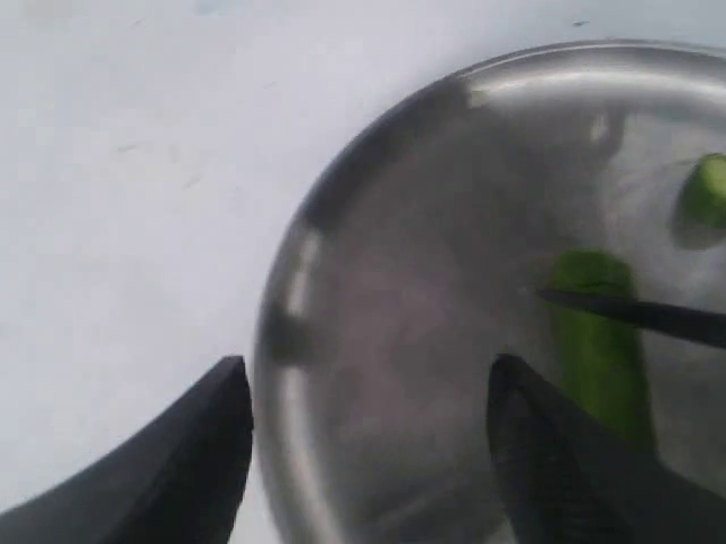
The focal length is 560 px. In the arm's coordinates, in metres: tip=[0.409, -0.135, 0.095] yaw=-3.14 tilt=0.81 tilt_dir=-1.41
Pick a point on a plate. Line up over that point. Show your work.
Plate: at (397, 285)
Where the gripper would land: (402, 436)
Gap right in the picture ≈ -0.001 m
Gap up in the picture ≈ 0.053 m
Picture right, in the arm's axes = (cos(yaw), sin(yaw)) = (cos(-3.14), sin(-3.14)) = (-1.000, -0.002)
Picture up, in the arm's axes = (-sin(yaw), cos(yaw)) = (0.002, -1.000)
Move = gap right × picture right + gap up × picture up = -0.001 × (-1.000, -0.002) + 0.053 × (0.002, -1.000) = (0.001, -0.053) m
New position = tip + move = (0.409, -0.135) + (0.001, -0.053) = (0.410, -0.188) m
Length of the move = √(0.001² + (-0.053)²) = 0.053 m
Lined up before the move (within 0.02 m)? 0.053 ≥ 0.02, so no
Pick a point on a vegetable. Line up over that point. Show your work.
Vegetable: at (596, 341)
Where the gripper would land: (402, 436)
Gap right in the picture ≈ 0.065 m
Gap up in the picture ≈ 0.029 m
Picture right, in the arm's axes = (cos(yaw), sin(yaw)) = (cos(-3.14), sin(-3.14)) = (-1.000, -0.002)
Picture up, in the arm's axes = (-sin(yaw), cos(yaw)) = (0.002, -1.000)
Move = gap right × picture right + gap up × picture up = 0.065 × (-1.000, -0.002) + 0.029 × (0.002, -1.000) = (-0.065, -0.029) m
New position = tip + move = (0.409, -0.135) + (-0.065, -0.029) = (0.344, -0.164) m
Length of the move = √((-0.065)² + (-0.029)²) = 0.071 m
Lined up before the move (within 0.02 m)? 0.071 ≥ 0.02, so no
